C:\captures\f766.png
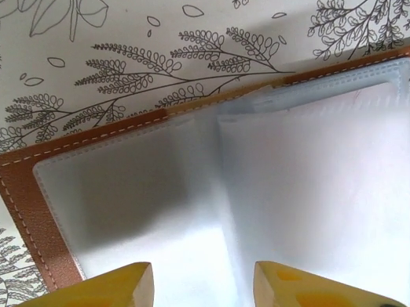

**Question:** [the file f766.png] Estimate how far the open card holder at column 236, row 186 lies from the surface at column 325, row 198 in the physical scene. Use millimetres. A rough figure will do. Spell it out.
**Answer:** thirty-five millimetres

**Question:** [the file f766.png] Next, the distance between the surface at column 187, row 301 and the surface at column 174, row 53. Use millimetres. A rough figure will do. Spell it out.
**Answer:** one hundred two millimetres

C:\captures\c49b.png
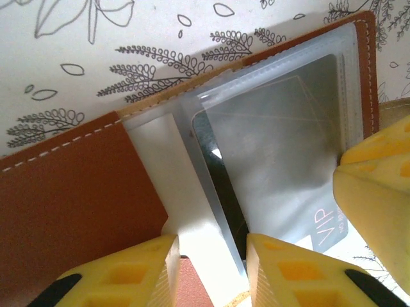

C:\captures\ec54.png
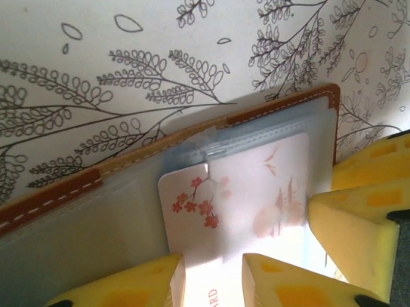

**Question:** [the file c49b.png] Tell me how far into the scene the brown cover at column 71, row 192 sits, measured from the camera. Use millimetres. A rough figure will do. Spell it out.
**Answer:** seventy-four millimetres

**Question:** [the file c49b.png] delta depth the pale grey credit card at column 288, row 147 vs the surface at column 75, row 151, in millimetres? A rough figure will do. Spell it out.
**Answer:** twenty-six millimetres

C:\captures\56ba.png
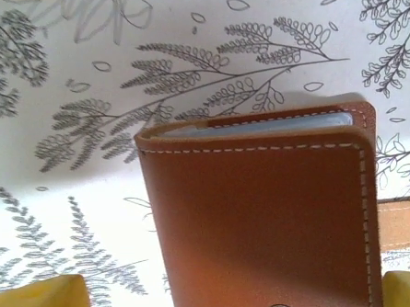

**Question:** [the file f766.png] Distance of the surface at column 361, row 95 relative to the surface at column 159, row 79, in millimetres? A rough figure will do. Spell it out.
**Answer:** seventy-two millimetres

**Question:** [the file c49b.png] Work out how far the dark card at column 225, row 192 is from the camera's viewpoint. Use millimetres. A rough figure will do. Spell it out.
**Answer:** ninety-three millimetres

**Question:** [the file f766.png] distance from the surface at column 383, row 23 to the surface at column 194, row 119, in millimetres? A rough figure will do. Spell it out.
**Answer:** seventy-six millimetres

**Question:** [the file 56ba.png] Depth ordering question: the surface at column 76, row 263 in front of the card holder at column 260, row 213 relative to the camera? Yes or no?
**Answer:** no

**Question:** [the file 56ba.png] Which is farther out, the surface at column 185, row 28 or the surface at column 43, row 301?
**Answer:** the surface at column 185, row 28

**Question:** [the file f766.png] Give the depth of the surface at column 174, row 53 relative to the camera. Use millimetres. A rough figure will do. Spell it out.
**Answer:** one hundred four millimetres

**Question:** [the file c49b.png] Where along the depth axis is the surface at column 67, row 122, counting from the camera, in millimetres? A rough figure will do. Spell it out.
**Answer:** seventy-one millimetres

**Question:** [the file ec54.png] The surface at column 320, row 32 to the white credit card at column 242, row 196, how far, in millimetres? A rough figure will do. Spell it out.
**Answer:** sixty-eight millimetres

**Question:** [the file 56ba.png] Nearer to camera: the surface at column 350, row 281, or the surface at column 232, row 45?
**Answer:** the surface at column 350, row 281

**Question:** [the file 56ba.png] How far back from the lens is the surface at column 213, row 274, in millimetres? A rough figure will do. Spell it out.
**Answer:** ninety-five millimetres

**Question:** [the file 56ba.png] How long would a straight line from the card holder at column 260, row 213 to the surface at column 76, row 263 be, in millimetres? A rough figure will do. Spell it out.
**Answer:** eighty-eight millimetres

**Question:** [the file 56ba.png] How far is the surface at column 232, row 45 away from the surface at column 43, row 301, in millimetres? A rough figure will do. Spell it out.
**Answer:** eighty-nine millimetres

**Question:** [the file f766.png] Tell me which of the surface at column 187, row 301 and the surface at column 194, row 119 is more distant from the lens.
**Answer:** the surface at column 187, row 301

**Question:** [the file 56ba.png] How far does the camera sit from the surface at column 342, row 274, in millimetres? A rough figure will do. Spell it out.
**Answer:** eighty millimetres

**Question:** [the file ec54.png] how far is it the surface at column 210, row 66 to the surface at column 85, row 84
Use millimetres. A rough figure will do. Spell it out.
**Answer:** thirty-six millimetres

